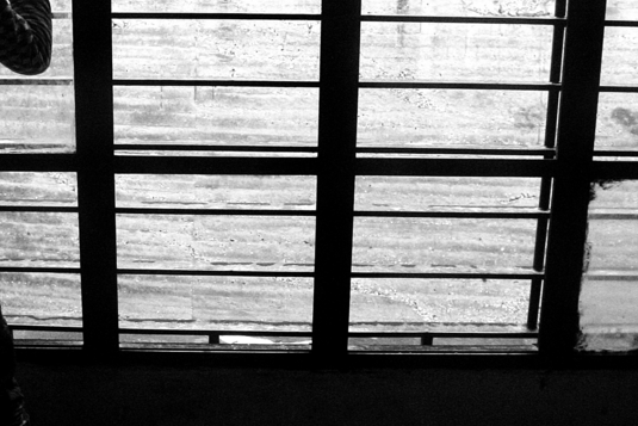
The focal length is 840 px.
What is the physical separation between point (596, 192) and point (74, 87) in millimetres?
1400

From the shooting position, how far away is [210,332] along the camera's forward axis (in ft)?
7.63

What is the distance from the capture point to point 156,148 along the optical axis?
2163mm

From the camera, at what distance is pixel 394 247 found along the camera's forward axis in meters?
2.31

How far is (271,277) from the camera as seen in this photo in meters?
2.29

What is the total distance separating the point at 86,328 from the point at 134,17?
33.6 inches

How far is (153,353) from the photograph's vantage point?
90.6 inches

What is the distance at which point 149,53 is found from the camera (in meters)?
2.09

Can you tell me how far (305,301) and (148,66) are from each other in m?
0.77

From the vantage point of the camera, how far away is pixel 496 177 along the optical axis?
227cm

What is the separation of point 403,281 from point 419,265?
6 centimetres

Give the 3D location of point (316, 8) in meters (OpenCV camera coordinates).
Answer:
(-0.01, -0.52, 2.09)

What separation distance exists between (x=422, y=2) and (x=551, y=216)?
0.67 meters

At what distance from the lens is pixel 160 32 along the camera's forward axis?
6.82ft

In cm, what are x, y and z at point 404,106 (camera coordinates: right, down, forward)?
(22, -28, 219)

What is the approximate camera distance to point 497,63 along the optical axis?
2180mm

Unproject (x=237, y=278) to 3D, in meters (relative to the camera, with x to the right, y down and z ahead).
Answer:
(-0.23, 0.18, 2.29)

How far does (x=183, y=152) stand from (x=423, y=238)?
0.69m
